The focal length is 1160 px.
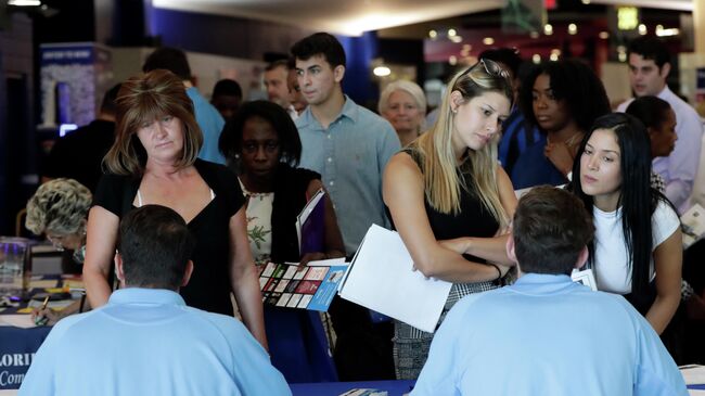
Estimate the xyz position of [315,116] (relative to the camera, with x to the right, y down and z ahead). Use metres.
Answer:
(-0.15, -0.34, 4.78)

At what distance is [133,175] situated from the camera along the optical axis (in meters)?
3.24

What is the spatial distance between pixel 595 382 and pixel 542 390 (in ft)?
0.36

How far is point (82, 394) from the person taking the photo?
2.22 meters

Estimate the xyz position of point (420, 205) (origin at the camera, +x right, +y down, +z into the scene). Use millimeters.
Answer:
(190, 21, 3242)

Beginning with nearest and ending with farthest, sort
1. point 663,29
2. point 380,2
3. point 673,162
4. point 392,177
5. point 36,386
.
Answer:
1. point 36,386
2. point 392,177
3. point 673,162
4. point 380,2
5. point 663,29

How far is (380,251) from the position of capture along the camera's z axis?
133 inches

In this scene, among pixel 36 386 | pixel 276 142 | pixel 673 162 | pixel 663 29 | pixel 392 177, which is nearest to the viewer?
pixel 36 386

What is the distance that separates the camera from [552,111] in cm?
450

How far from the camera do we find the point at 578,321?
2.29m

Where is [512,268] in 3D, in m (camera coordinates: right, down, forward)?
(0.48, 0.21, 3.46)

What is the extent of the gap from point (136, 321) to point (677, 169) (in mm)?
4036

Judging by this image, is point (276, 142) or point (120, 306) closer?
point (120, 306)

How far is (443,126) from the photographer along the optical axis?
336 cm

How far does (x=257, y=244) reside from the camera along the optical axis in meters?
4.05

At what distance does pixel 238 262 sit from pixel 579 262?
1.19 metres

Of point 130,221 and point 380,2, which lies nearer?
point 130,221

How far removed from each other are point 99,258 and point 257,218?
997mm

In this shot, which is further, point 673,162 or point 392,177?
point 673,162

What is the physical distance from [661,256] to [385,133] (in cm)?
159

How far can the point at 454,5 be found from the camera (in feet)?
62.0

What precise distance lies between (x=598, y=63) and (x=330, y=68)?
26.6 m

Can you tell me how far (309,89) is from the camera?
4652mm
